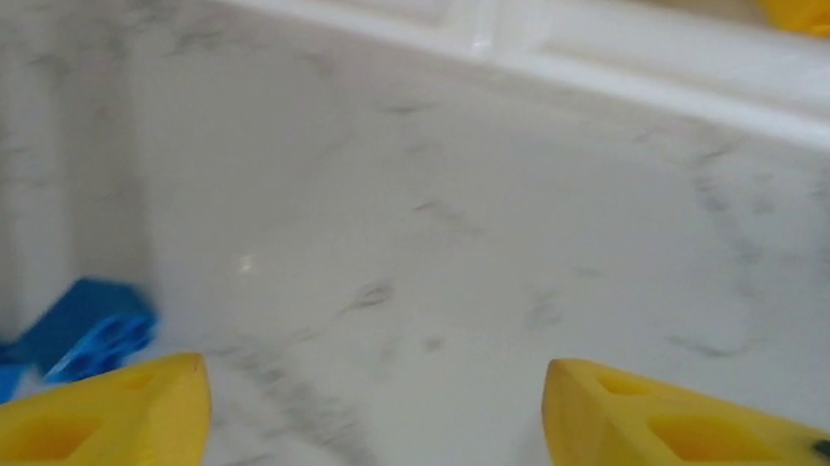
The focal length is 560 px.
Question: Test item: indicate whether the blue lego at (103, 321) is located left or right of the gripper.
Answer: Left.

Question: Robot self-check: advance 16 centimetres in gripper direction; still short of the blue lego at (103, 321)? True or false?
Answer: False.

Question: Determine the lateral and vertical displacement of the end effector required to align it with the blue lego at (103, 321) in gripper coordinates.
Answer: Left: 9.1 centimetres, then down: 5.1 centimetres.

